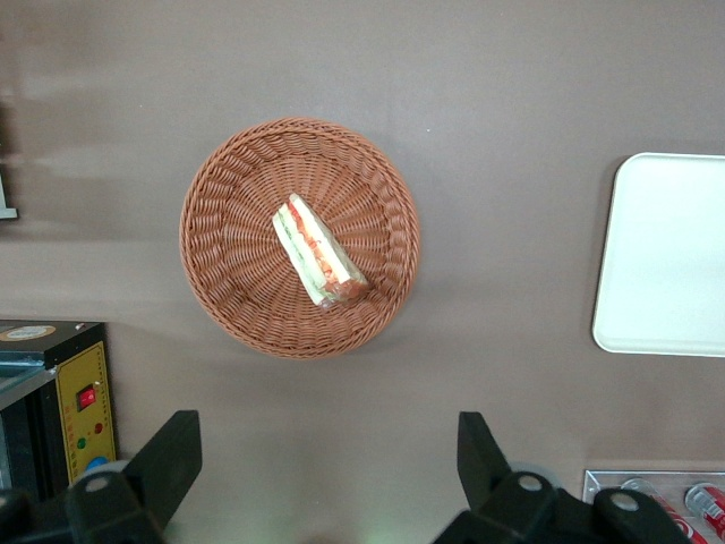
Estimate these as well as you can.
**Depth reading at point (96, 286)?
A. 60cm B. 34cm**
A

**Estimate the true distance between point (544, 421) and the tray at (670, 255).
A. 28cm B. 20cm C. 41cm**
A

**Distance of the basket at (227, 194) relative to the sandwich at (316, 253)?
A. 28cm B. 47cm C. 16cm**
C

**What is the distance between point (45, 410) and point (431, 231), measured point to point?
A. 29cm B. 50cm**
B

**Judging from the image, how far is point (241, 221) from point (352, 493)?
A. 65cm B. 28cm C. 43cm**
C

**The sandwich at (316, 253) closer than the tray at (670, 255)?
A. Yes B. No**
A

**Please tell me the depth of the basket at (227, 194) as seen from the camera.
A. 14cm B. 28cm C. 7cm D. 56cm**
D

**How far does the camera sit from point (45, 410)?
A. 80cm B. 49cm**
B

